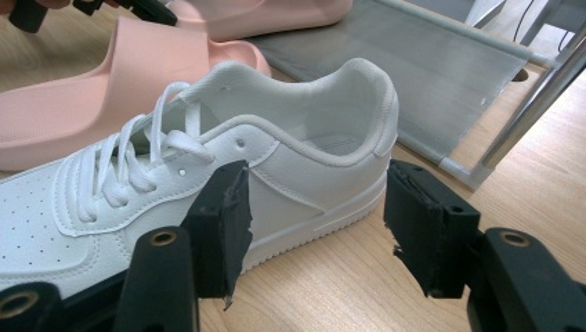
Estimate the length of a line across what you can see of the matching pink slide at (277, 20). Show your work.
Actual size ≈ 20.6 cm
Opposite edges: (178, 20), (339, 20)
Size in the image = 339 - 178 = 161 px
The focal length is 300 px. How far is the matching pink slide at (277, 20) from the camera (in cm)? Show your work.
Depth = focal length * actual size / size in the image = 300 * 20.6 / 161 = 38.4 cm
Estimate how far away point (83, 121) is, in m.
0.240
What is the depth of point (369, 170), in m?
0.178
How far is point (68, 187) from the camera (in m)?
0.154
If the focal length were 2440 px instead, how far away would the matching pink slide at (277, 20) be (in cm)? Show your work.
Depth = focal length * actual size / size in the image = 2440 * 20.6 / 161 = 312.2 cm
